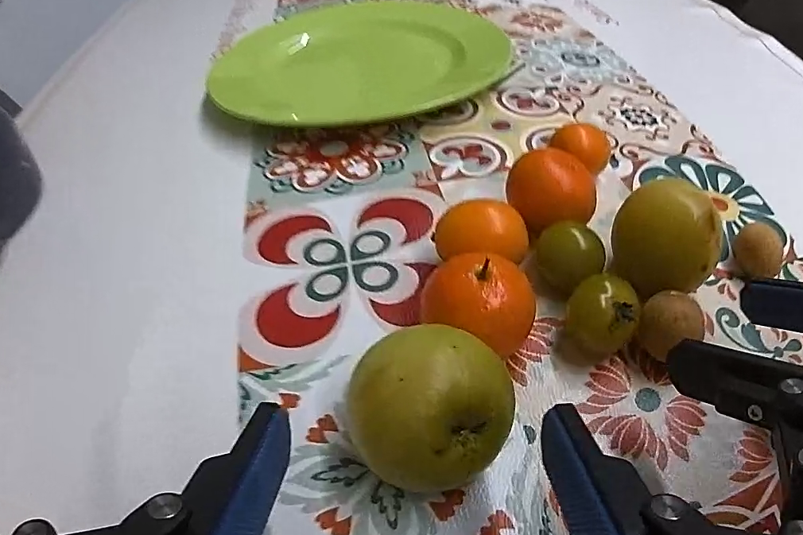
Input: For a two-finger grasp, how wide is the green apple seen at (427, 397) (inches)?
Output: about 1.8 inches
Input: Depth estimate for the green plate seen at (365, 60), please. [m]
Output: about 0.334 metres
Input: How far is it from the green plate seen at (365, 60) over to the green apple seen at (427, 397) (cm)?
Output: about 29.1 centimetres
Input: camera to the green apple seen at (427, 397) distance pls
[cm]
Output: about 12.3 centimetres
